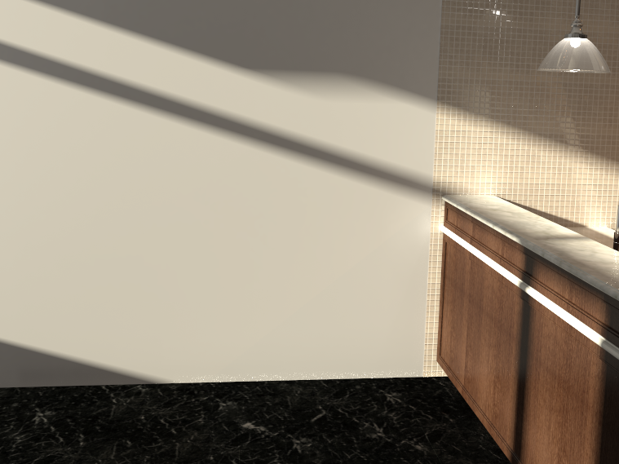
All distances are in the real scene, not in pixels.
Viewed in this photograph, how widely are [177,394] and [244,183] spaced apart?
3.92 feet

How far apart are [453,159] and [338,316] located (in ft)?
3.69

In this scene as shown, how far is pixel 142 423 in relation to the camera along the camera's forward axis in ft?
12.3

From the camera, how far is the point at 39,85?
3774mm

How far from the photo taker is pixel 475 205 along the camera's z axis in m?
3.83

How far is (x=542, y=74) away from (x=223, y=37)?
6.06ft

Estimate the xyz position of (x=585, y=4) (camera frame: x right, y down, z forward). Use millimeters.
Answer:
(1600, -1313, 4005)

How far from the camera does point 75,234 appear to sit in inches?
156

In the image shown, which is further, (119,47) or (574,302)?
(119,47)

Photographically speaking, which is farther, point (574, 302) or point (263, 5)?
point (263, 5)

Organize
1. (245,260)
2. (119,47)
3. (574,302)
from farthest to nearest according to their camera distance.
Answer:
(245,260)
(119,47)
(574,302)

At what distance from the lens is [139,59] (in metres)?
3.80

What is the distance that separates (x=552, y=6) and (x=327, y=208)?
5.71 feet

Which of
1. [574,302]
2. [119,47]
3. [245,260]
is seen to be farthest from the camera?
[245,260]

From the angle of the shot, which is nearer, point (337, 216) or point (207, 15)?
point (207, 15)

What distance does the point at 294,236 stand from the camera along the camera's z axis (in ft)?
13.5

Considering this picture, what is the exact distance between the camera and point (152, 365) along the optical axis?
13.7 feet

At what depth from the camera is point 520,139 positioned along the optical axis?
163 inches

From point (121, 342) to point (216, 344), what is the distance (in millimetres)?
518

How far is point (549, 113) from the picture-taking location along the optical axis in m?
4.12

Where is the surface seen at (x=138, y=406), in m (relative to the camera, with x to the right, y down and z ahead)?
(-0.89, 0.90, 3.92)

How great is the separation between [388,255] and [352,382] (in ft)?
2.49

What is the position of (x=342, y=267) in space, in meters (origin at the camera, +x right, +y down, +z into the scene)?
(0.19, 0.20, 4.17)
